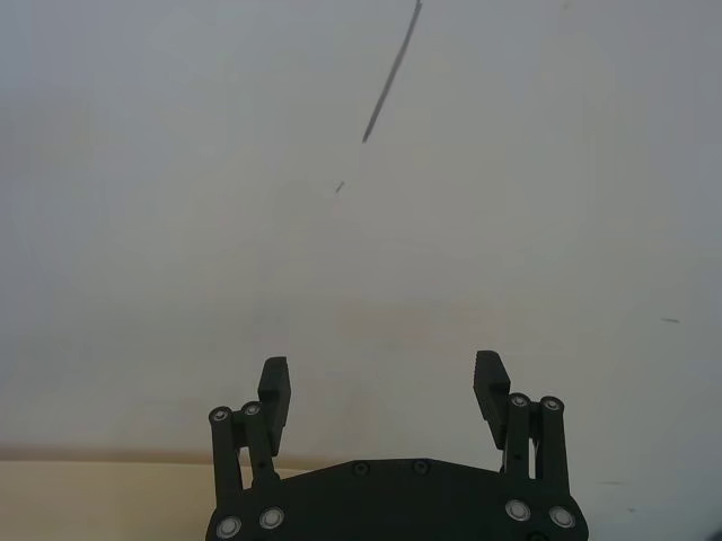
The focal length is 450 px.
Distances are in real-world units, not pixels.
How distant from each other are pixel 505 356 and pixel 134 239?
8.32 inches

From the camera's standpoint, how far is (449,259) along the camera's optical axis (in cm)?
22.7

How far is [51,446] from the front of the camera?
28.4 centimetres

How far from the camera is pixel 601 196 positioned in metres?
0.210

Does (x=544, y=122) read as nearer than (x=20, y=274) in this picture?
Yes

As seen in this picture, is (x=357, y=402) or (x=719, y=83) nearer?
(x=719, y=83)

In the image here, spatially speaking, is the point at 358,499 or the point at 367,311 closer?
the point at 358,499

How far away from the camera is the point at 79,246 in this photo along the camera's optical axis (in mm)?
209

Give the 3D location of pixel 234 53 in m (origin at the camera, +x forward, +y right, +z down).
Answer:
(0.171, -0.048, -0.084)

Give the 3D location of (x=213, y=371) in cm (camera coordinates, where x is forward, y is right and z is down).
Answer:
(26.0, -8.5, 5.9)

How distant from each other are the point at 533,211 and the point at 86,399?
0.898ft

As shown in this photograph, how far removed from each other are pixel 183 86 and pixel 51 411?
219 mm

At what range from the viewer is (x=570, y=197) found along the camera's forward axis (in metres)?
0.210

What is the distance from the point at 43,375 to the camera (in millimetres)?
251

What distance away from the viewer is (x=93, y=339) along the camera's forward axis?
0.787ft

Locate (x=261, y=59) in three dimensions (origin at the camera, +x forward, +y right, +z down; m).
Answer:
(0.173, -0.038, -0.083)

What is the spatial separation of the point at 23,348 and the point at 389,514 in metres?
0.236

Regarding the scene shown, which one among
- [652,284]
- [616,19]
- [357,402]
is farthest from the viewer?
[357,402]

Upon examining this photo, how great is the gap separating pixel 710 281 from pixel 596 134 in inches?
4.69

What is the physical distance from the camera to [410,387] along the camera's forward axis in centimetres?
27.8

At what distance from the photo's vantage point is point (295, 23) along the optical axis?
16.7 centimetres

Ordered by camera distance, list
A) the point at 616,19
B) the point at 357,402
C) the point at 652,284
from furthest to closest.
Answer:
the point at 357,402, the point at 652,284, the point at 616,19

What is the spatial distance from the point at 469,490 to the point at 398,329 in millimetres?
148
